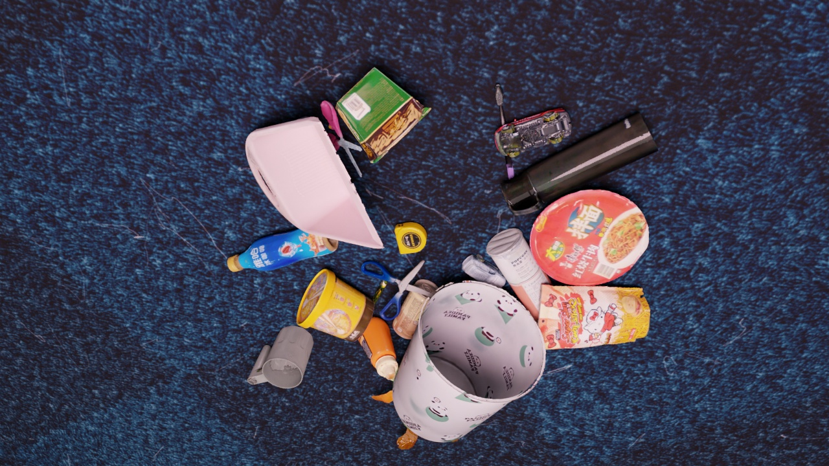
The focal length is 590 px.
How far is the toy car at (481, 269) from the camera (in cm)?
111.2
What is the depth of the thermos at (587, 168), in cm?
94.9
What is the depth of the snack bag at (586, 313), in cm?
108.1
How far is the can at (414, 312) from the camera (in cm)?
115.9
